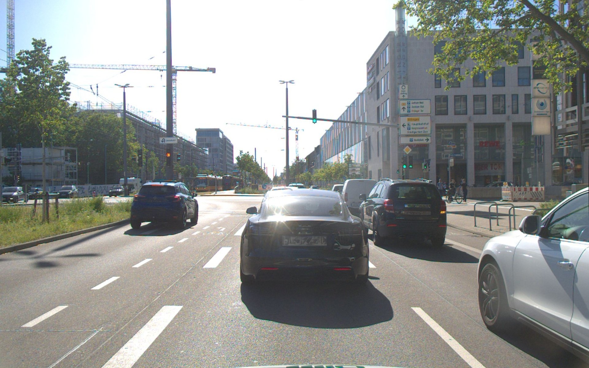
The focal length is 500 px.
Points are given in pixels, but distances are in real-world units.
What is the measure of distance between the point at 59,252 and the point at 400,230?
7.92 metres

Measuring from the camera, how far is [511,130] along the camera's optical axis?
66.4 m

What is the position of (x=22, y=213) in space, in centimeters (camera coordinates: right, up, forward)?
(-951, -107, 1700)

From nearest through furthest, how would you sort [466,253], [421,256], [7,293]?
[7,293]
[421,256]
[466,253]

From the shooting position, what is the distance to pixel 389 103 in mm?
67116

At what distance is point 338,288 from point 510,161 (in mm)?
65423

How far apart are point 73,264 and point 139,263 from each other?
1194mm

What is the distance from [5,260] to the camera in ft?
32.7

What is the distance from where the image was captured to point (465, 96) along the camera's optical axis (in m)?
66.6

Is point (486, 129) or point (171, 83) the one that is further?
point (486, 129)

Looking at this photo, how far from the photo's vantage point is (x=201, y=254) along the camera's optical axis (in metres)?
11.0

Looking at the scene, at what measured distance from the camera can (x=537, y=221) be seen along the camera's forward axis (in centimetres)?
437

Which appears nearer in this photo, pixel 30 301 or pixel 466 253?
pixel 30 301

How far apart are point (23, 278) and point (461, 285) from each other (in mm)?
7063

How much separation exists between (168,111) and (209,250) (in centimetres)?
2184

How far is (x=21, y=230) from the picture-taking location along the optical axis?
13.8 meters

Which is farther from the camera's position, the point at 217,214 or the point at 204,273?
the point at 217,214

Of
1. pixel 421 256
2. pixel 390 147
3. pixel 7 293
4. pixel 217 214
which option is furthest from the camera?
pixel 390 147

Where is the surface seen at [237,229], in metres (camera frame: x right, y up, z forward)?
(-2.11, -1.60, 16.98)

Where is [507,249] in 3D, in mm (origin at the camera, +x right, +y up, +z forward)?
(2192, -682, 5205)

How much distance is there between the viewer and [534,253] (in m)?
4.64

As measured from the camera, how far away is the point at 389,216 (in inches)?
486

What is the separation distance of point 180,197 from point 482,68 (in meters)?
16.0
